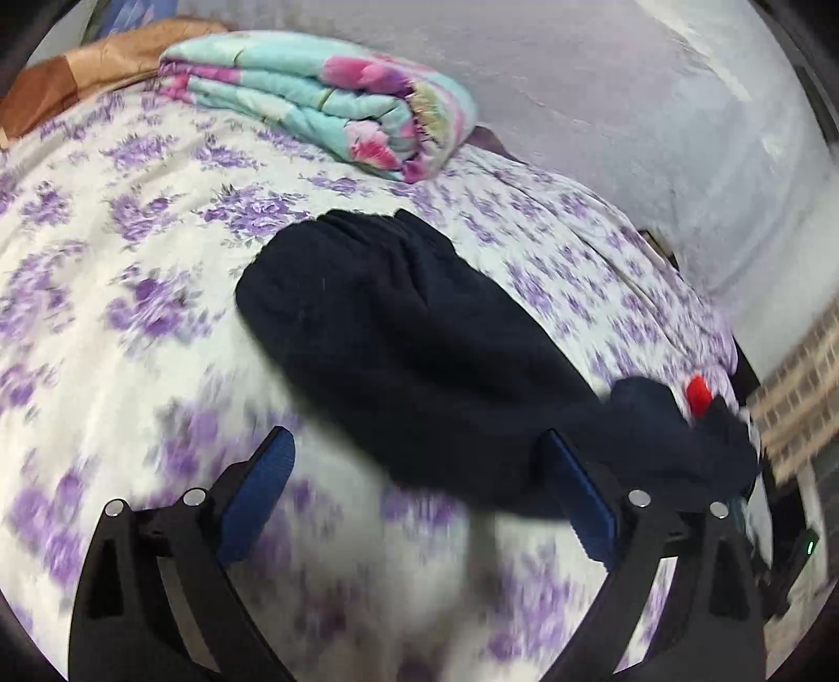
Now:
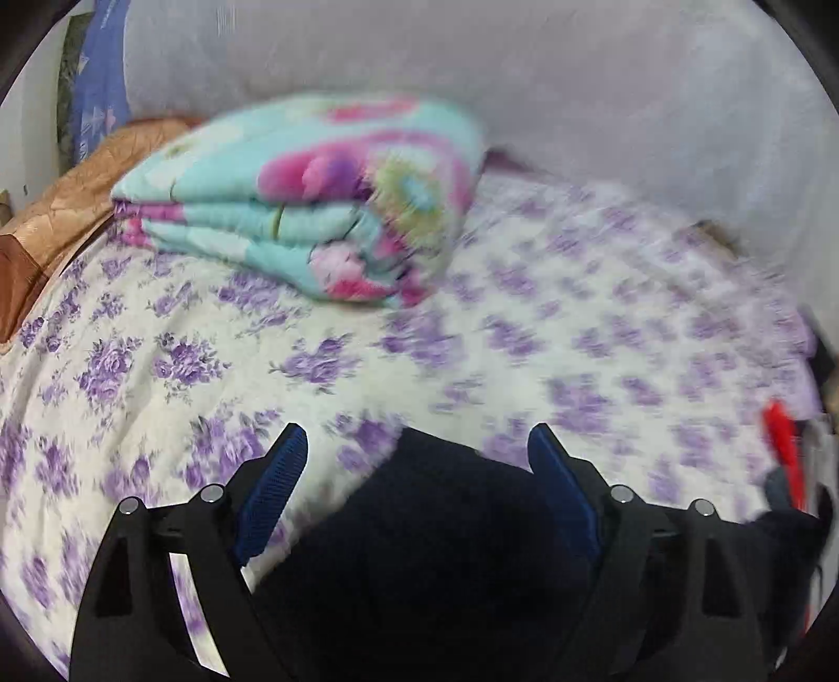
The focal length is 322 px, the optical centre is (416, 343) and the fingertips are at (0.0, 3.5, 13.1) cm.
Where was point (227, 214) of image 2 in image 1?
[282, 83]
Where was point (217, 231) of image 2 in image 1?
[266, 94]
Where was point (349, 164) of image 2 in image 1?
[397, 73]
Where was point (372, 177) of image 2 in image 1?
[415, 84]
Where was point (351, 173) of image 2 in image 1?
[398, 78]
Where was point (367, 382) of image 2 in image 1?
[378, 202]
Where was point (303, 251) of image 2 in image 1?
[341, 120]
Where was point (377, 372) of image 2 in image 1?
[385, 200]
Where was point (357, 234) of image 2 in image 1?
[391, 116]
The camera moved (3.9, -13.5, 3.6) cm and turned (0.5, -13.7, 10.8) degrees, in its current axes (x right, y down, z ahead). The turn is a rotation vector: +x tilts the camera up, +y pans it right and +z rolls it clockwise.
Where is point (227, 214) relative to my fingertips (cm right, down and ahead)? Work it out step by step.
Match in image 1: (282, 83)
Lens distortion: too large to triangulate
Depth ≈ 23.9 cm
Right of the camera ≈ -17.2 cm
Down from the camera ≈ -11.8 cm
Offset = (right, down, depth) - fingertips = (-17.2, -11.8, 23.9) - (0.0, 3.5, 13.1) = (-17.2, -15.3, 10.8) cm
Between the fingers? no
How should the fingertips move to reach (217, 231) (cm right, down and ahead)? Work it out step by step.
Match in image 1: (266, 94)
Lens distortion: too large to triangulate
Depth ≈ 25.0 cm
Right of the camera ≈ -19.0 cm
Down from the camera ≈ -10.7 cm
Offset = (right, down, depth) - fingertips = (-19.0, -10.7, 25.0) - (0.0, 3.5, 13.1) = (-19.0, -14.2, 11.9) cm
Between the fingers? no
